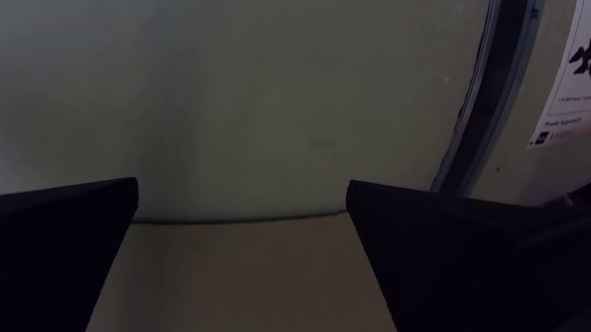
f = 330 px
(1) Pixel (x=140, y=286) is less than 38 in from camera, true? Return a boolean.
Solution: true
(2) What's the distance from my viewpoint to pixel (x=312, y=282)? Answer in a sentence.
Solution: The z-distance from the camera to pixel (x=312, y=282) is 463 mm.
